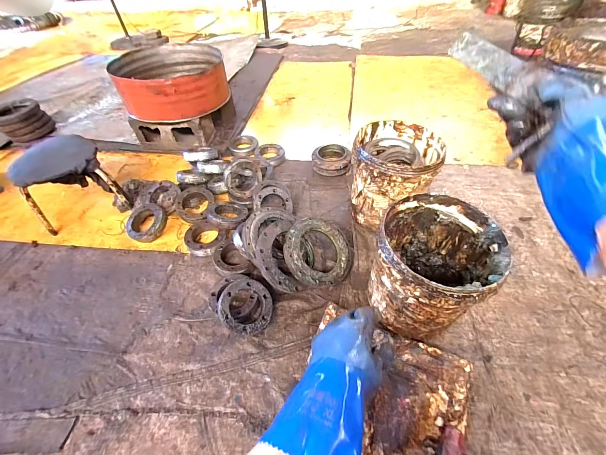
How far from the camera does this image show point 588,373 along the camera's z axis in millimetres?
716

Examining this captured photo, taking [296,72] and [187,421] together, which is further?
[296,72]

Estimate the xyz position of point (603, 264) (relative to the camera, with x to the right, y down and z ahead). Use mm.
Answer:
(276, 34, 256)

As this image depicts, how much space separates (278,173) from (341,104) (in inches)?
28.10

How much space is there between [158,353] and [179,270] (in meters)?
0.285

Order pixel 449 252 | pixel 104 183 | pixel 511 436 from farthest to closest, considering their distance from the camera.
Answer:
pixel 104 183 > pixel 449 252 > pixel 511 436

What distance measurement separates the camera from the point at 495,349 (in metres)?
0.779

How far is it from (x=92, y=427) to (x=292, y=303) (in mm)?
613

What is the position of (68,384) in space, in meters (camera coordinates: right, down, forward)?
(-0.694, 0.465, 0.827)

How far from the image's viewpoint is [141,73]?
1.309m

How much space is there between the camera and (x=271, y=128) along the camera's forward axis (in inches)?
62.87

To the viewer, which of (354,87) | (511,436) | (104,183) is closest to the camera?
(511,436)

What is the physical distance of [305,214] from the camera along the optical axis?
1149mm

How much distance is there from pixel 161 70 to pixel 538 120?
1580 millimetres

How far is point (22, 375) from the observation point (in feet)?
2.816

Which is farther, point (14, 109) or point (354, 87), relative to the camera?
point (354, 87)

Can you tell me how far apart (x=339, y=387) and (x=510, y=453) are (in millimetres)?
622

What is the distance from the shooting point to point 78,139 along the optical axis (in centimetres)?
106.5

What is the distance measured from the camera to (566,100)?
277 mm

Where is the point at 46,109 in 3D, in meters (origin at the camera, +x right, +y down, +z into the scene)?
(-1.391, -0.640, 1.513)

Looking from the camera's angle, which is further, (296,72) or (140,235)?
(296,72)

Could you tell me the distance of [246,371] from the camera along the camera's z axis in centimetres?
79.2

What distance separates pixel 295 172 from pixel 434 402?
102.4cm
